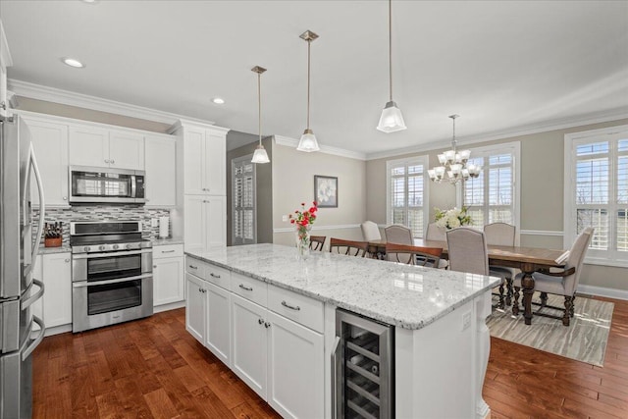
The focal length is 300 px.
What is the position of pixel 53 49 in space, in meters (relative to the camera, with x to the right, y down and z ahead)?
(-2.25, -1.38, 2.60)

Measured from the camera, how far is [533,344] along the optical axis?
2.87 m

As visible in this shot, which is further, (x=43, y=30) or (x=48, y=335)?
(x=48, y=335)

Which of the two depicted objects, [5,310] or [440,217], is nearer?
[5,310]

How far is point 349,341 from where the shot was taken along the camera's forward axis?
4.68ft

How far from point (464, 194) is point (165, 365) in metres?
5.51

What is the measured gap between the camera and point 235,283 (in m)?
2.17

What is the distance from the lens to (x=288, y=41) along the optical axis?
2.50 m

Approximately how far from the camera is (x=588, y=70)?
119 inches

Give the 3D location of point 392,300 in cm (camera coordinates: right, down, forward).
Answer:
(37, 42, 139)

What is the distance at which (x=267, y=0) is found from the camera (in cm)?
202

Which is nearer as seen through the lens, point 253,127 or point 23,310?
point 23,310

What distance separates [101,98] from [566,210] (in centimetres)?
673

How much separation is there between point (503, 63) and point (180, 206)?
4.11 m

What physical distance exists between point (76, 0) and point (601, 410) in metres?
4.40

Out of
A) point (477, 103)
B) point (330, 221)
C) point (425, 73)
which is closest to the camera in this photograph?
point (425, 73)

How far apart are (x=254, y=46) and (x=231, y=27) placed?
11.4 inches

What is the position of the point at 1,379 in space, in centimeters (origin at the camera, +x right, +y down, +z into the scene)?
(-166, 90, 160)

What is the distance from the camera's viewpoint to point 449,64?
2.89 m

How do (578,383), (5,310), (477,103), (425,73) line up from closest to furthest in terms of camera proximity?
1. (5,310)
2. (578,383)
3. (425,73)
4. (477,103)

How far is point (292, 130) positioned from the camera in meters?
5.36

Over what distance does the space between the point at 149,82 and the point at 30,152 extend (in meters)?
1.71

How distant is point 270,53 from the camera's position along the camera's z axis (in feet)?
8.84
